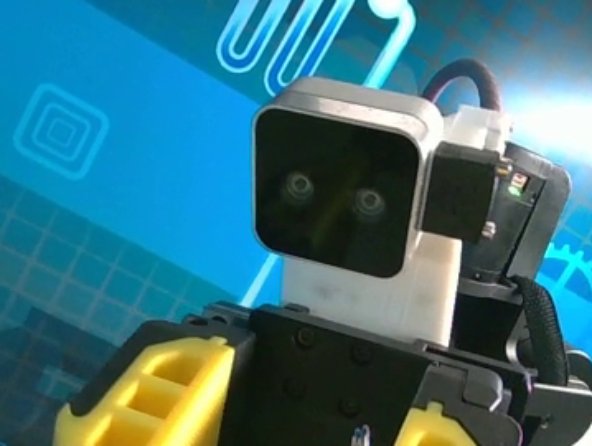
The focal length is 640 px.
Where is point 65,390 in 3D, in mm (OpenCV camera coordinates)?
(-250, 182, 709)

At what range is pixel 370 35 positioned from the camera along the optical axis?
25.69 inches

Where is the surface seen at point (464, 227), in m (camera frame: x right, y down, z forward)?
(0.043, 0.001, 0.160)

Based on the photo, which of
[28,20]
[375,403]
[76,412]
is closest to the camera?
[76,412]

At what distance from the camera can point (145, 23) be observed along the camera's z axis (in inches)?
25.21

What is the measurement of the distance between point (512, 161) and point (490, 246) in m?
0.034

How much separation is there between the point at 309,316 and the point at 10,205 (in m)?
0.566

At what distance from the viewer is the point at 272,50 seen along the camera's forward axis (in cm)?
65.1

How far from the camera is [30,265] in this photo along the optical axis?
0.680 meters

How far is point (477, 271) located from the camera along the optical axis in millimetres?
240

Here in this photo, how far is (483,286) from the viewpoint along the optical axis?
243 millimetres

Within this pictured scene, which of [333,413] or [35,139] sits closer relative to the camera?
[333,413]

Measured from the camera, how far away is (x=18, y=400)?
70.7 centimetres

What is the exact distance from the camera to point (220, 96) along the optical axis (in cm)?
65.7

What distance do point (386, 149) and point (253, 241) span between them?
21.28 inches

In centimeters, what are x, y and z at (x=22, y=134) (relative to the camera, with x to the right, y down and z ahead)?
(-26.6, -8.5, 65.5)

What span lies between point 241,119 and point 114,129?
125 millimetres

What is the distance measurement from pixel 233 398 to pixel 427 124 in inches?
3.35

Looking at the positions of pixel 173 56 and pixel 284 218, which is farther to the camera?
pixel 173 56

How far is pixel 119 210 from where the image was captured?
2.213ft

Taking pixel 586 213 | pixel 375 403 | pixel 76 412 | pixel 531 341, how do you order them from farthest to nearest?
pixel 586 213, pixel 531 341, pixel 375 403, pixel 76 412

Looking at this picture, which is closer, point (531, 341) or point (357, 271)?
point (357, 271)

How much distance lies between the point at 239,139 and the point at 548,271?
0.375 m
